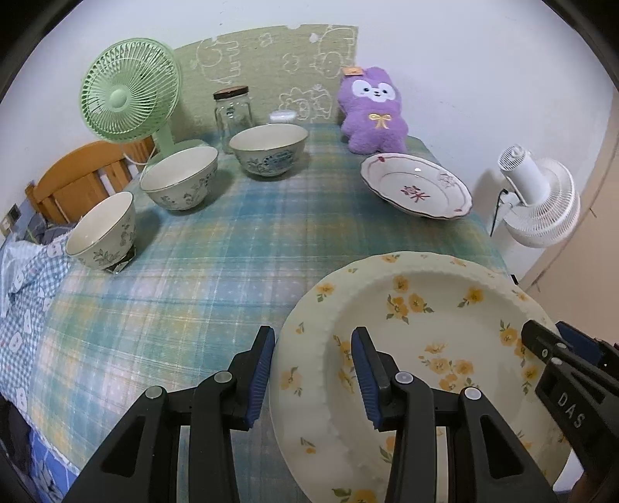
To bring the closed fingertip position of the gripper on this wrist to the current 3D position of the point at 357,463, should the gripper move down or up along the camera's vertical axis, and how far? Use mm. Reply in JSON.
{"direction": "down", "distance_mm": 48}

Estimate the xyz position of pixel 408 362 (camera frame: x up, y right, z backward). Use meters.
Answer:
(-0.055, 0.058, -0.127)

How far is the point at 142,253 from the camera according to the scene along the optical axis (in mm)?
271

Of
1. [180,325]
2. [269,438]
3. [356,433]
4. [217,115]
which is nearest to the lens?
[356,433]

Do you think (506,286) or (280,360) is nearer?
(280,360)

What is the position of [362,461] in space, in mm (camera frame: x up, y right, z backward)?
(-84, 22, -77)

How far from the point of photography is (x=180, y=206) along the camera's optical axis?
0.936ft

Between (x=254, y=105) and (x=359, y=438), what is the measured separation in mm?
628

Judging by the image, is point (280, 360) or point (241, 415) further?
point (280, 360)

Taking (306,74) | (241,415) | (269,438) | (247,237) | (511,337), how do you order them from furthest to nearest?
(306,74)
(247,237)
(269,438)
(511,337)
(241,415)

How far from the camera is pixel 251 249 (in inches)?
10.53

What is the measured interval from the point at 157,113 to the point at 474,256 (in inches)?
21.40

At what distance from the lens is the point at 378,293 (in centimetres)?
14.2

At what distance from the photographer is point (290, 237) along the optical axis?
0.277 metres

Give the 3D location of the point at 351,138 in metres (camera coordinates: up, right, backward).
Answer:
(0.258, 0.077, -0.411)

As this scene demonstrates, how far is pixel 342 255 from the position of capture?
25.9 centimetres

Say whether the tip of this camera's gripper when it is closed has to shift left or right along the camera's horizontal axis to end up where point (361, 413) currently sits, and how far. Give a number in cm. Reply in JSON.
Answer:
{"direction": "right", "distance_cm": 2.6}

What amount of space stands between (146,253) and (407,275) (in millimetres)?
317

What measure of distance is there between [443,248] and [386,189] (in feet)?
0.417

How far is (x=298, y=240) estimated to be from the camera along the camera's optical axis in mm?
275

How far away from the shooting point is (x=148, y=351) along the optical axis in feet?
0.617

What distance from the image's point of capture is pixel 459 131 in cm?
47.8

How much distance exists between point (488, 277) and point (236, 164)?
434 millimetres

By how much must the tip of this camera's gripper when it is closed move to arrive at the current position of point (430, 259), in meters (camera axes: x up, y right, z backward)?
(0.042, 0.084, -0.023)

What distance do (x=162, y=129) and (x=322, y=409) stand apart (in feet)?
1.827

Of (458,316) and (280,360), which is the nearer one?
(280,360)

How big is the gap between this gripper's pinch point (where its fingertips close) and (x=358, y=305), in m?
0.030
